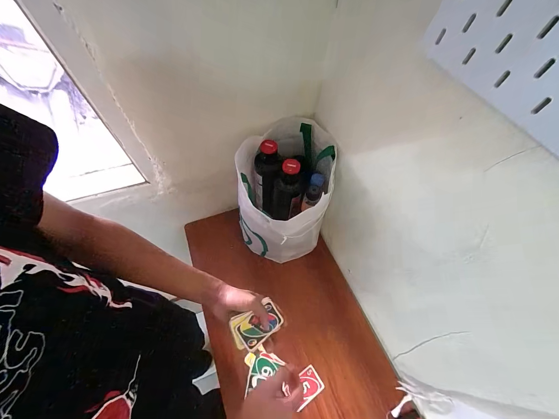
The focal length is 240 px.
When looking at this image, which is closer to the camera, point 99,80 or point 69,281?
point 69,281

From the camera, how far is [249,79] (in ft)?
1.14

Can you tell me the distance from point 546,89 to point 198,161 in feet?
1.93

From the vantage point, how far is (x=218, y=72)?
1.132 feet

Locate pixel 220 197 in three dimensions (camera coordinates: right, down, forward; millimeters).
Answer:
(-177, -37, 714)

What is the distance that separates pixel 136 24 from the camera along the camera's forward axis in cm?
29.8

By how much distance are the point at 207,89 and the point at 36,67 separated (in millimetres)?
831

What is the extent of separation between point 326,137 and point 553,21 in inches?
15.32

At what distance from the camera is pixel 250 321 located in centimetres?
45.9

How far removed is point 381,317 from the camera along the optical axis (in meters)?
0.59

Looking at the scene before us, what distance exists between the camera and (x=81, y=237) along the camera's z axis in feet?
1.15

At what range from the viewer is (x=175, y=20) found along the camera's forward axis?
0.26 meters

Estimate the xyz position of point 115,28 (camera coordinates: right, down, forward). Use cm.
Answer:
(-22.0, -24.3, 31.7)

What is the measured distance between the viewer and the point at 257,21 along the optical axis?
0.657 feet

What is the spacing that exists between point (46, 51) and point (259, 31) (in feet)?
3.19

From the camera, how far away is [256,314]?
45.3 cm

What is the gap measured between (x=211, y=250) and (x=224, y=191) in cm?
21.2

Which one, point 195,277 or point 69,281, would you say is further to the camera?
point 195,277

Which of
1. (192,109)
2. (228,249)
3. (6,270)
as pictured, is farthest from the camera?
(228,249)

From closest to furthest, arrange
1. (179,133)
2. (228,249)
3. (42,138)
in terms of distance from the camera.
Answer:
(42,138)
(179,133)
(228,249)

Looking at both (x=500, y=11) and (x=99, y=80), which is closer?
(x=500, y=11)

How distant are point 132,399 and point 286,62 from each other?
1.502ft

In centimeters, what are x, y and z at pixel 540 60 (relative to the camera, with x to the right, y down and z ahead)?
(21.2, -12.1, 19.2)
